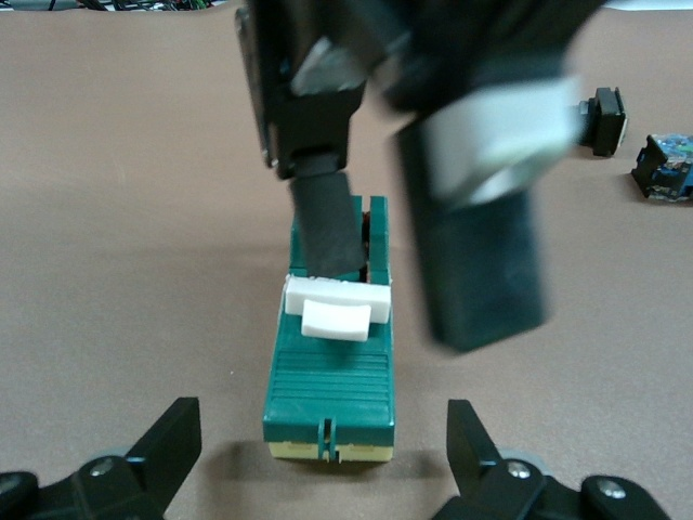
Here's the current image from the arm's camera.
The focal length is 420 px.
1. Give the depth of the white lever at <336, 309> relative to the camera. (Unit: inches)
6
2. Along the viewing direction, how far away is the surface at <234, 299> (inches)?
8
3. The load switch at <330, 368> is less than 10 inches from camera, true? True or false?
true
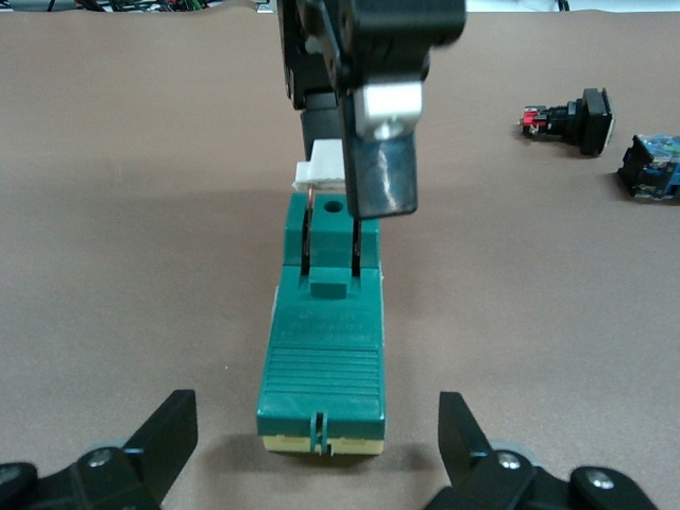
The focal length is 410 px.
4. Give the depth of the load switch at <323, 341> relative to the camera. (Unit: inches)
6
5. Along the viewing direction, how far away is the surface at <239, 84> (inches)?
16
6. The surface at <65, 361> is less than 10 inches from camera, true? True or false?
true
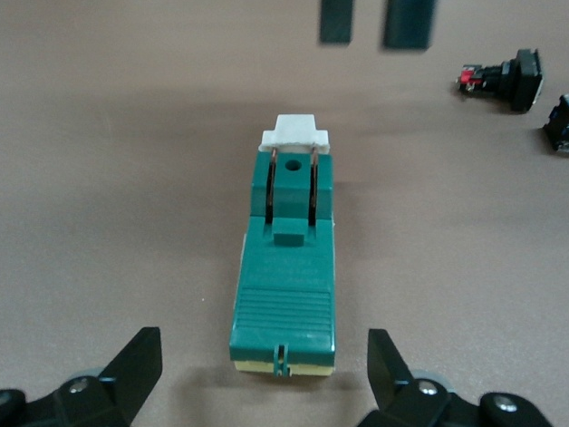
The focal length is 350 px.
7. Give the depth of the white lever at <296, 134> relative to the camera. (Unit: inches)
8
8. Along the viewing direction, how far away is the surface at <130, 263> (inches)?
8
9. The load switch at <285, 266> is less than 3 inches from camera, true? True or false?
false
